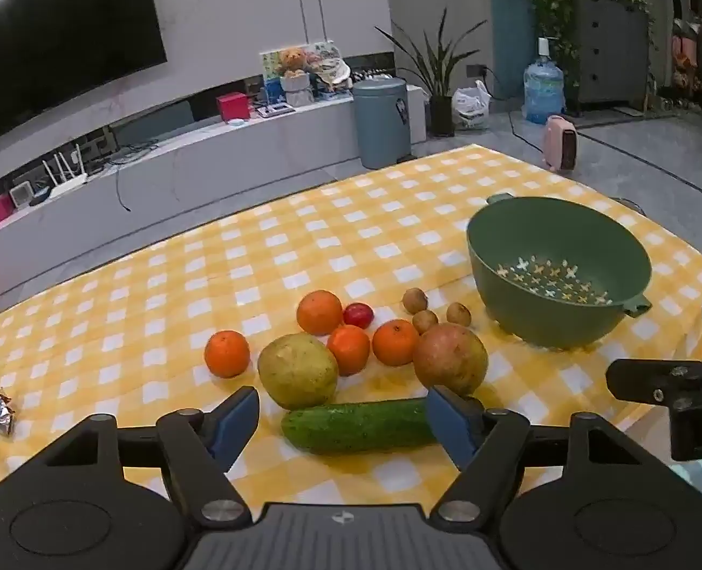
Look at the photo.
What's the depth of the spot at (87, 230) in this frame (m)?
about 1.548 m

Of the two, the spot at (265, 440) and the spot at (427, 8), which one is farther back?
the spot at (427, 8)

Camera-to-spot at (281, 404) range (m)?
about 0.320 m

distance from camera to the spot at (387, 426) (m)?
about 0.284 m

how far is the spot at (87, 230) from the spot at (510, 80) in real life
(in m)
about 2.738 m

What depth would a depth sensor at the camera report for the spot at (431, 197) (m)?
about 0.635 m

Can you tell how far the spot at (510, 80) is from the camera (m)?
about 2.390 m

